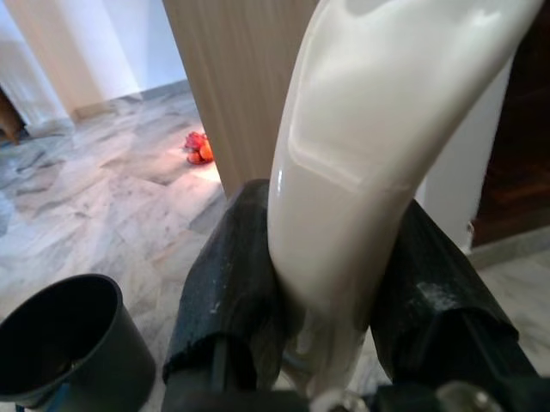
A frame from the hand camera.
* **lens-to-surface at [62, 298] distance:** 86.7 centimetres
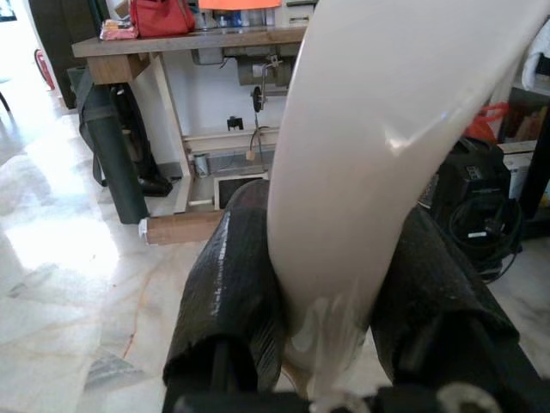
* **lens-to-surface at [511, 194] distance:** 120.7 centimetres
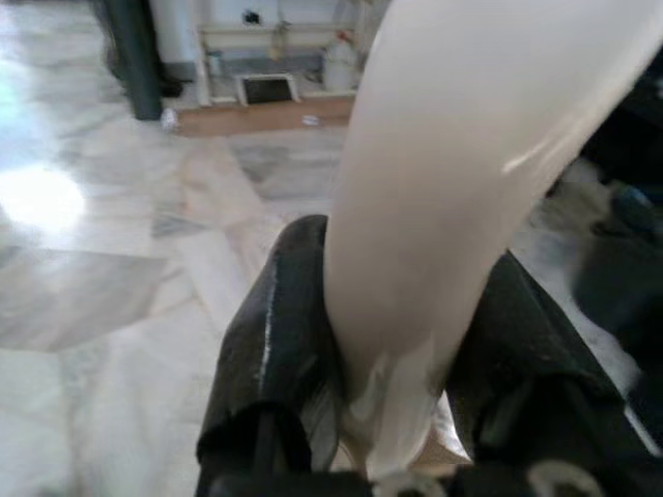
* **lens-to-surface at [130, 317] distance:** 98.0 centimetres
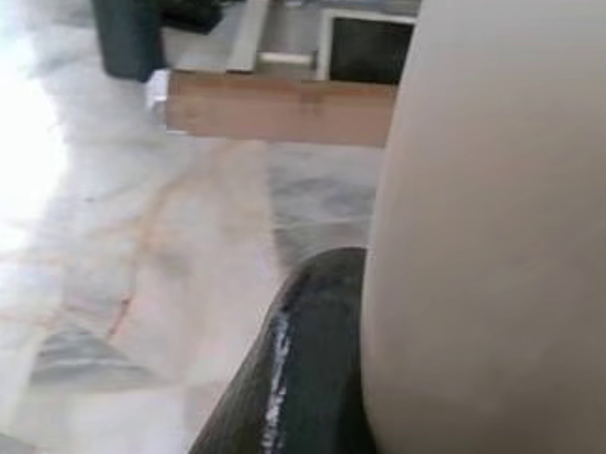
* **lens-to-surface at [247, 243] distance:** 119.1 centimetres
